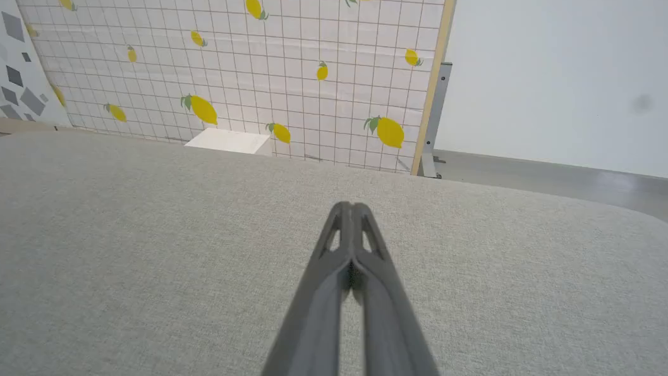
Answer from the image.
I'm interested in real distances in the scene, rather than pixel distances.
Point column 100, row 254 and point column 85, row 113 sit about 113 cm from each other.
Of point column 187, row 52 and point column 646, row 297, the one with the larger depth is point column 187, row 52.
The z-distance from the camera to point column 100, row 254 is 28 cm.
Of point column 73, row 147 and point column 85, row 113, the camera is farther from point column 85, row 113.
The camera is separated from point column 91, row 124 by 113 cm.
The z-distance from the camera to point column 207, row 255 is 28 cm.
